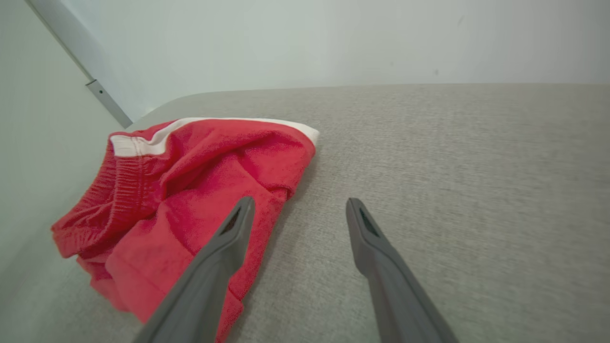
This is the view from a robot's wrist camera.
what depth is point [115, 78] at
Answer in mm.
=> Around 953 mm.
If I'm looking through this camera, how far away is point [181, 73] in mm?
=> Around 815 mm.
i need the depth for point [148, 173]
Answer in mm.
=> Around 162 mm.
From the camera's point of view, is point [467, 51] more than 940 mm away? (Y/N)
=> N.
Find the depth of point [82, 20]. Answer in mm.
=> Around 800 mm.
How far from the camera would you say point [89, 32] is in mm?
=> Around 832 mm.
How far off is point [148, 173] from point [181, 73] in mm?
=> Around 803 mm.
